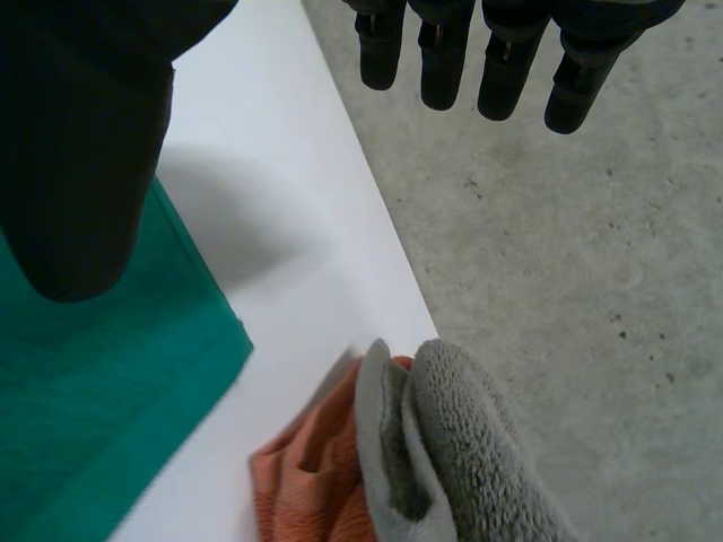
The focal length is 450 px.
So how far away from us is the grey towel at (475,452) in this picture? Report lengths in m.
It's 0.166 m away.

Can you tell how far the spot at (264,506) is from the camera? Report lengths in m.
The depth is 0.191 m.

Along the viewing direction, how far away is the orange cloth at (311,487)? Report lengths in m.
Estimated at 0.176 m.

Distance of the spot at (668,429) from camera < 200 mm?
no

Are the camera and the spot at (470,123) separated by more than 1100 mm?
no

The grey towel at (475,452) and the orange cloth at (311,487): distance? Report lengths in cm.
They're about 6.6 cm apart.

